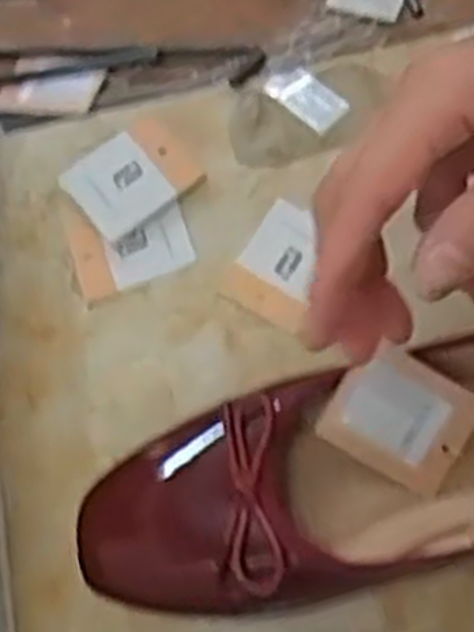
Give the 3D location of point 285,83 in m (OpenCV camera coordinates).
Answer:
(0.022, -0.109, 0.497)

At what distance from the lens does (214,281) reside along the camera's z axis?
471 millimetres

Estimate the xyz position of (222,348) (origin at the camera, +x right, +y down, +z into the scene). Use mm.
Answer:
(-6, 13, 458)

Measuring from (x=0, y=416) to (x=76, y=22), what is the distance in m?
0.203

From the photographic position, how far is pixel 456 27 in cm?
49.8

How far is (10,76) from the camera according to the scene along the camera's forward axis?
0.532 metres

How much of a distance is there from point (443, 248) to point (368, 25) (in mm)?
247

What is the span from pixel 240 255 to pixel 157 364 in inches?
2.32

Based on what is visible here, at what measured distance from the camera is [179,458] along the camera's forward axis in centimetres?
42.0

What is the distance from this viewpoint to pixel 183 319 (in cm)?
46.7

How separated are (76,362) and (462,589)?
180 millimetres

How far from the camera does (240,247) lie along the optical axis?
476 millimetres

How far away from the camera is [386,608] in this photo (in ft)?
1.361

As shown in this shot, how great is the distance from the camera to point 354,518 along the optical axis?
0.410 m

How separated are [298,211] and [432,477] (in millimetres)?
132

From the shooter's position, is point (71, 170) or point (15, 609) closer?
point (15, 609)

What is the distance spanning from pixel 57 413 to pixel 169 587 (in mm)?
92

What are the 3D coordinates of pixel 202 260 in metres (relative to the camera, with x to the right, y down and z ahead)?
(-0.015, -0.024, 0.475)

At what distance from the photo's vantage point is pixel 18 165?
50.1 cm
